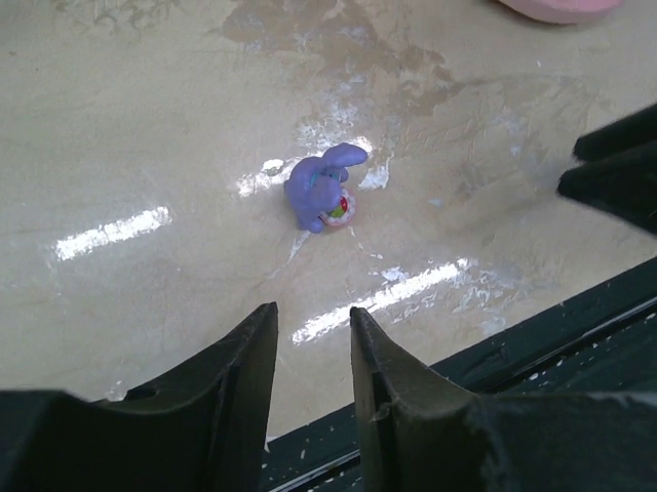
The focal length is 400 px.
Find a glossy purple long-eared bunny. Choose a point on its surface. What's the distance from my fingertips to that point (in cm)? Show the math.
Where the fingertips would meet: at (312, 315), depth ≈ 14.8 cm
Glossy purple long-eared bunny: at (313, 192), depth ≈ 21.5 cm
Ahead = object depth - fingertip depth = 21.5 - 14.8 = 6.7 cm
Right of the fingertips ≈ -0.3 cm
Down from the fingertips ≈ -5.5 cm
Total distance = √(ahead² + right² + down²) = √(6.7² + (-0.3)² + (-5.5)²) = 8.7 cm
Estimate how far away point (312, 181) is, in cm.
21.3
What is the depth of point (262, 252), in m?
0.267
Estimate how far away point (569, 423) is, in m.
0.032
